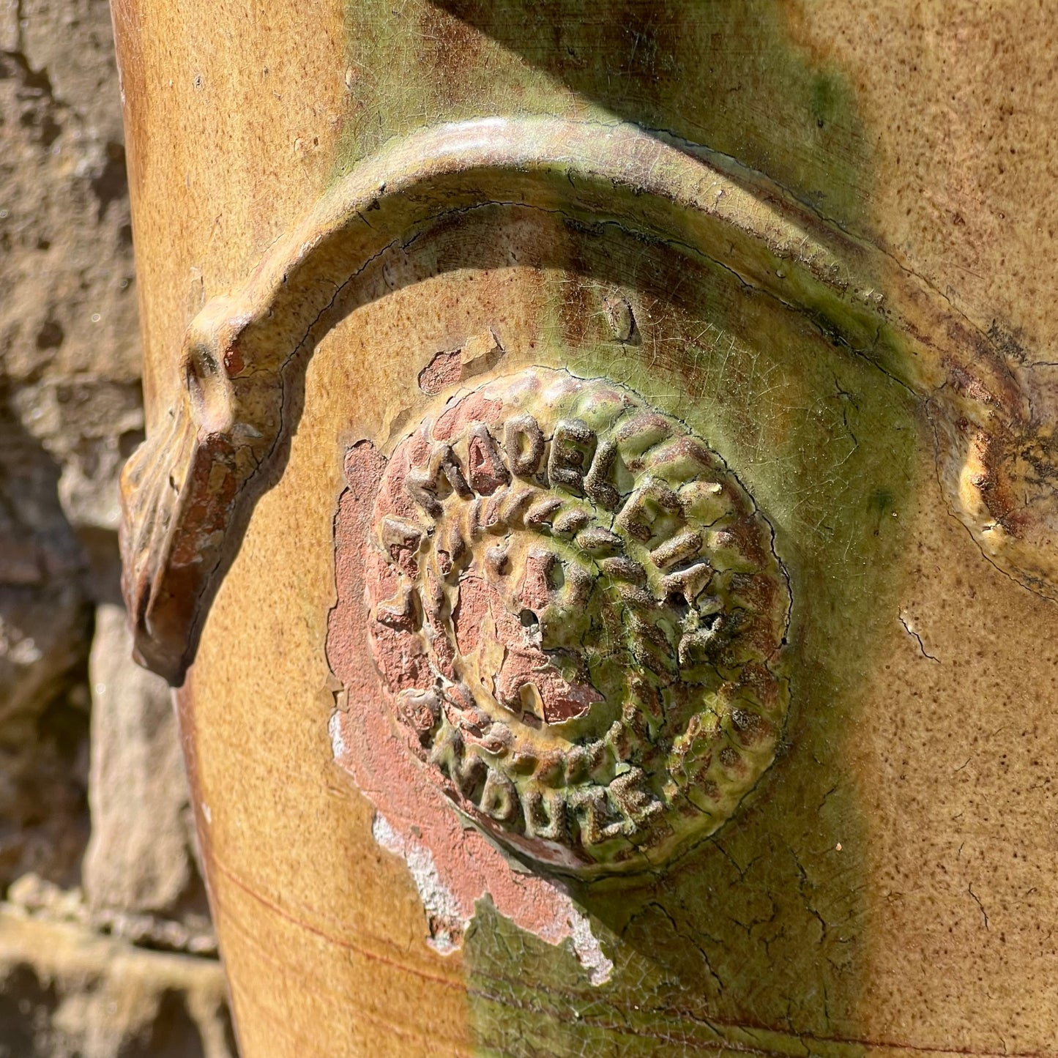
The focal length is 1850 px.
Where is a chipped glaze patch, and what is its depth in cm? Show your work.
Pixel: (411, 788)
Edge pixels: (348, 454), (594, 983)
Span in pixels = sqrt((594 - 348)^2 + (983 - 454)^2) = 583 px
Real span: about 10.8 cm
Depth = focal length * real span / span in pixels = 1850 * 10.8 / 583 = 34.3 cm
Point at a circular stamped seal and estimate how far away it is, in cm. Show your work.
Pixel: (577, 622)
Edge pixels: (492, 381), (661, 859)
Span in pixels = sqrt((661 - 492)^2 + (859 - 381)^2) = 507 px
Real span: about 8.6 cm
Depth = focal length * real span / span in pixels = 1850 * 8.6 / 507 = 31.4 cm
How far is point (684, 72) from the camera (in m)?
0.29
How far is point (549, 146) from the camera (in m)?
0.30
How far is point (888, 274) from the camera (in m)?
0.29
